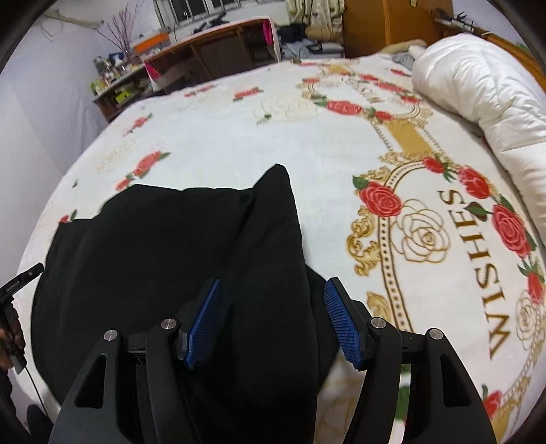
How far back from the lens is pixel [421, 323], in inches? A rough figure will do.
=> I'd say 6 in.
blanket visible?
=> yes
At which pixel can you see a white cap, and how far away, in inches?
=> I can't see the white cap here.
